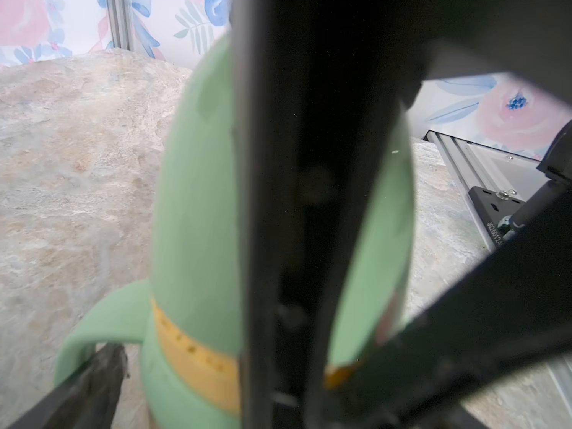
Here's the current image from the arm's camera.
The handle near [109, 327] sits 5.0 cm from the gripper's fingertips.
